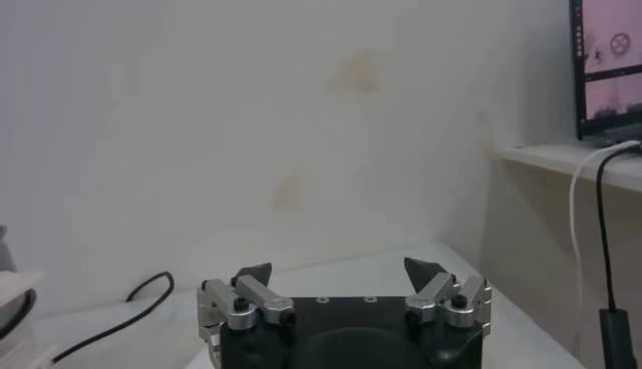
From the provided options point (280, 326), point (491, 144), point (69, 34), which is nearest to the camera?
point (280, 326)

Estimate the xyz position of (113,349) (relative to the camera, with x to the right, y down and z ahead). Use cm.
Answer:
(-29.9, 22.6, 46.6)

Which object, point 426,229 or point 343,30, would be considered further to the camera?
point 426,229

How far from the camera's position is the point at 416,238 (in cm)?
61.8

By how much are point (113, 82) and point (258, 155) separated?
24.8 cm

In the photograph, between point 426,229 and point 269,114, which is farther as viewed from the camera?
point 426,229

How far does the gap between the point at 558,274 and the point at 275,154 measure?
61.2 centimetres

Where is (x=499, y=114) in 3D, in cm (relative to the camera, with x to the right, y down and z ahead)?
(31.2, -13.5, 58.4)

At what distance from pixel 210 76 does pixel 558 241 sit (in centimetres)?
71.4

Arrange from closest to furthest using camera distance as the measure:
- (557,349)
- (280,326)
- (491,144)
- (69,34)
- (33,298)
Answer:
(280,326), (33,298), (557,349), (69,34), (491,144)

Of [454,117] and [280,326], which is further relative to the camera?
[454,117]

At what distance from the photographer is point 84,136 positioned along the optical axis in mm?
525

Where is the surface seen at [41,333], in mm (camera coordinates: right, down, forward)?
(-462, 234, 537)

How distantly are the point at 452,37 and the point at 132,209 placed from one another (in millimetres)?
610

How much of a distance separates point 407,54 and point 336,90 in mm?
133

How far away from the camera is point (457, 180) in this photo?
60.3cm

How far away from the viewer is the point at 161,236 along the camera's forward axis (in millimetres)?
571

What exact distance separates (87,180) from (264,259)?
1.051 ft

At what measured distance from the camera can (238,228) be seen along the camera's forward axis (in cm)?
58.1

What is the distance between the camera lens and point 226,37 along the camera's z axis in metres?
0.513

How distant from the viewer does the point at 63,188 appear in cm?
54.2

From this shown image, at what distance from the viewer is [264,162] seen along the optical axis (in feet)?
1.839

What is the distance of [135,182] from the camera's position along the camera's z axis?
1.798 feet
